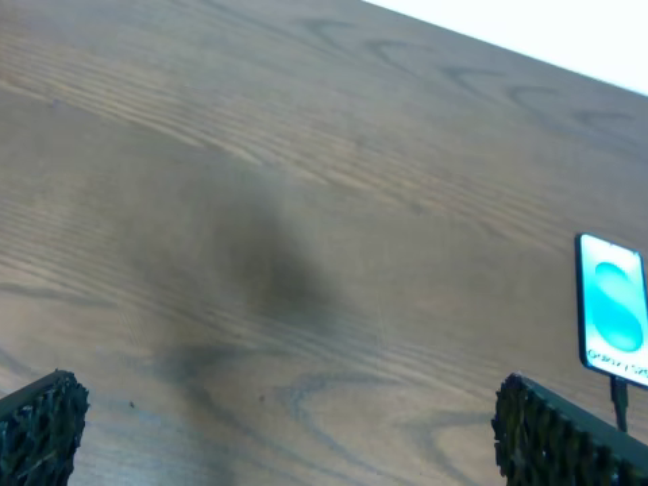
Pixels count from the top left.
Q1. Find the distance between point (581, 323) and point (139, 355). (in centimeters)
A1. About 41.6 cm, straight-line.

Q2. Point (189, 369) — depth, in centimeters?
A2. I'd say 33.2 cm.

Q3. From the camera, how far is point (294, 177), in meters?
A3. Its depth is about 0.449 m.

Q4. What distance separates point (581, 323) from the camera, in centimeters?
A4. I'd estimate 45.2 cm.

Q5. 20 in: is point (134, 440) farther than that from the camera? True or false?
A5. false

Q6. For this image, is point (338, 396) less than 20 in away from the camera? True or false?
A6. true

